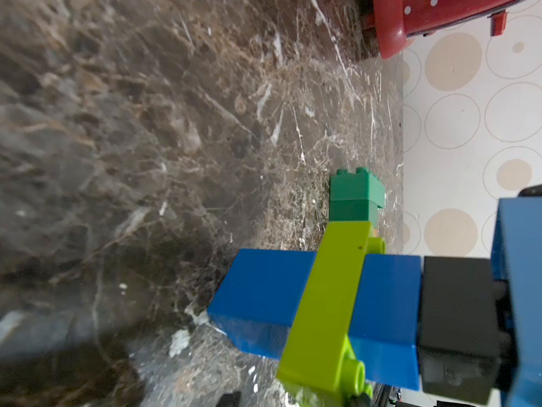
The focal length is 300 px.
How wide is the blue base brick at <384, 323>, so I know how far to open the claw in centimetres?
1.9 centimeters wide.
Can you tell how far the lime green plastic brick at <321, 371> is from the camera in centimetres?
Approximately 8.7 centimeters.
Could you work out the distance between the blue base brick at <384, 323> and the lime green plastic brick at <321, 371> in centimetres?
Close to 2.3 centimeters.
